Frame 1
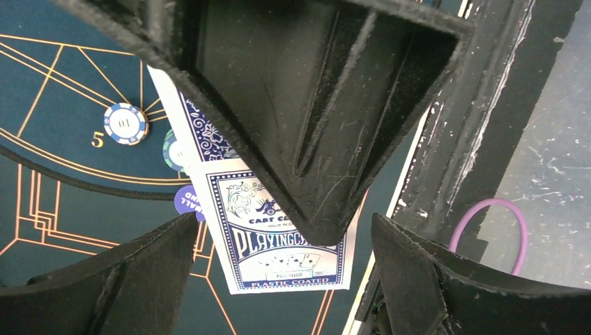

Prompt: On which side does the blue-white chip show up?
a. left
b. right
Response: a.

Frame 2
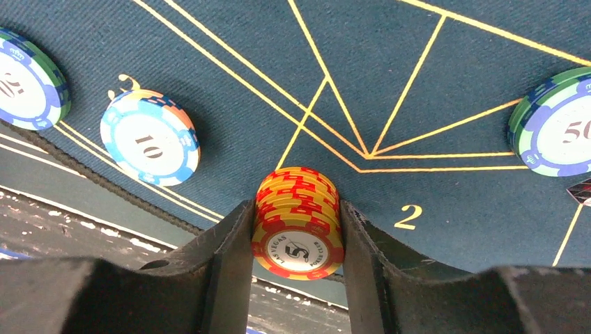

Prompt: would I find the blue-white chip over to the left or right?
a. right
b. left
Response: b.

